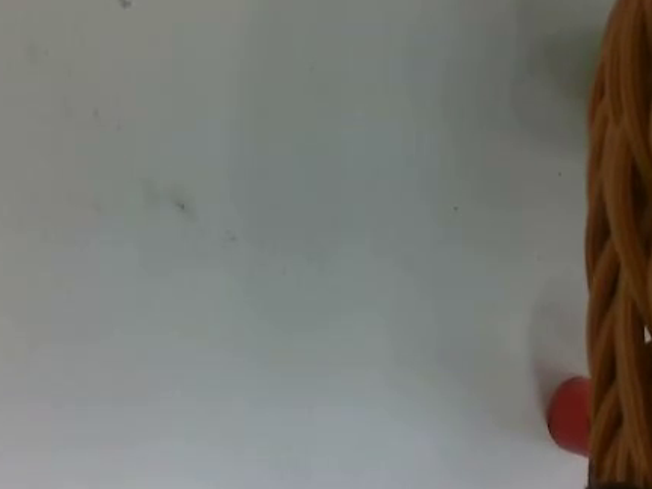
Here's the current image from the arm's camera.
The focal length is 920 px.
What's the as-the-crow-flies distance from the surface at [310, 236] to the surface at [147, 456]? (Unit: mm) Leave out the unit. 87
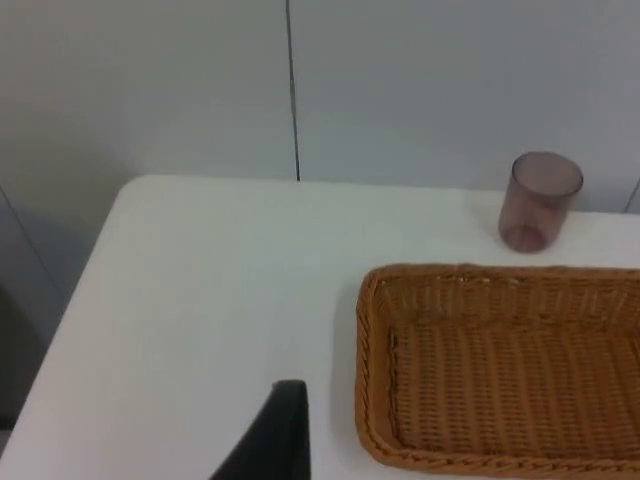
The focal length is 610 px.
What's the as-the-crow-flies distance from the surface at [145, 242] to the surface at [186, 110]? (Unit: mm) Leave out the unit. 162
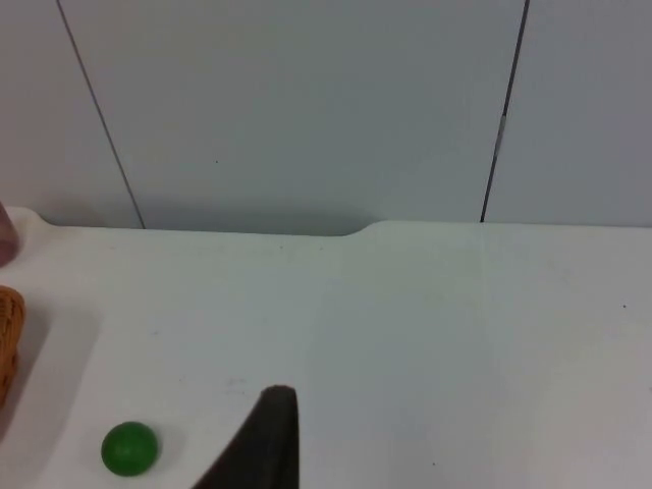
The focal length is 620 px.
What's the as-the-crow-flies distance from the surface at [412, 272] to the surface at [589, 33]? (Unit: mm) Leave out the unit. 280
